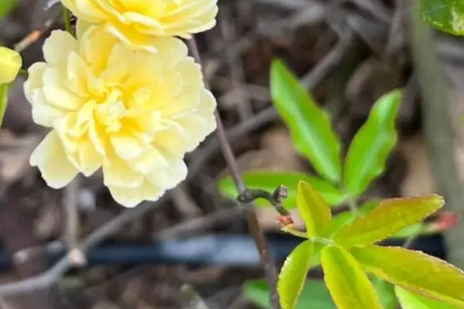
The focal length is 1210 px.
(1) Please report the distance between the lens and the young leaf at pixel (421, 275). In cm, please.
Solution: ~19.5 cm
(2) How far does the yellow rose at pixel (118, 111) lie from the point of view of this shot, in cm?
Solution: ~18.0 cm
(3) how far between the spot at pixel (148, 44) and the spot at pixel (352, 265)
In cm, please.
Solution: ~5.4 cm
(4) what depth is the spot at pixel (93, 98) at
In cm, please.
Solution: ~18.3 cm
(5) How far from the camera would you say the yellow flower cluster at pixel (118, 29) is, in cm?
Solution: ~17.9 cm
